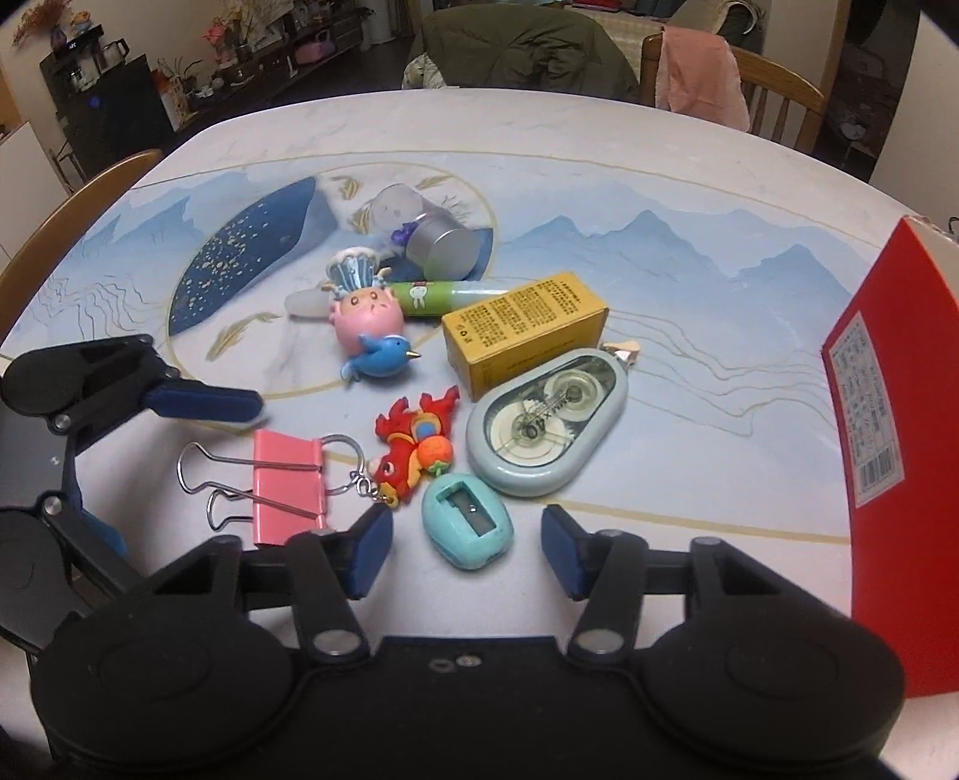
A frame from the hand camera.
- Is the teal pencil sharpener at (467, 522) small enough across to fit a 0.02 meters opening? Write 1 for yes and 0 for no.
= 0
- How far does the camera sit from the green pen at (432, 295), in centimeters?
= 22.7
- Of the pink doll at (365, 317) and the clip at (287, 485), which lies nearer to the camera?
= clip
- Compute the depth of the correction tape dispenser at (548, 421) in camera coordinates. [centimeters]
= 19.0
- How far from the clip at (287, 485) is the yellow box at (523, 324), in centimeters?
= 12.3
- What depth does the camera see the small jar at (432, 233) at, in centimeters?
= 22.4
